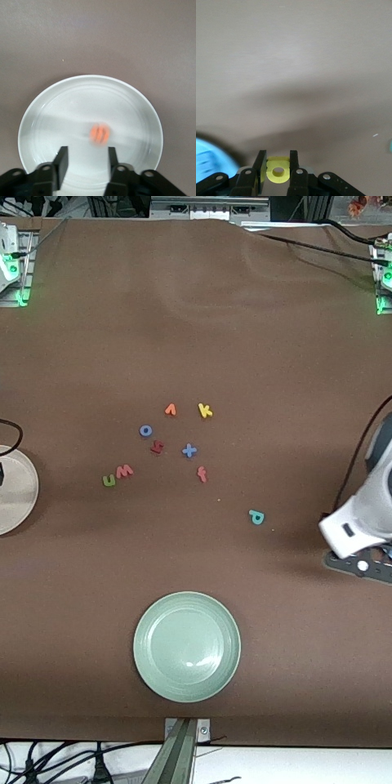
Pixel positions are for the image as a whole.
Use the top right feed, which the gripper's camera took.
lens-to-point at (220, 131) distance (centimetres): 23
camera-to-point at (289, 40) distance (centimetres): 21
distance camera to the point at (209, 72) (centimetres): 21
depth to the point at (306, 163) (centimetres): 24
the point at (372, 185) depth (from camera) (centimetres): 25
the point at (356, 141) z distance from camera (centimetres): 24
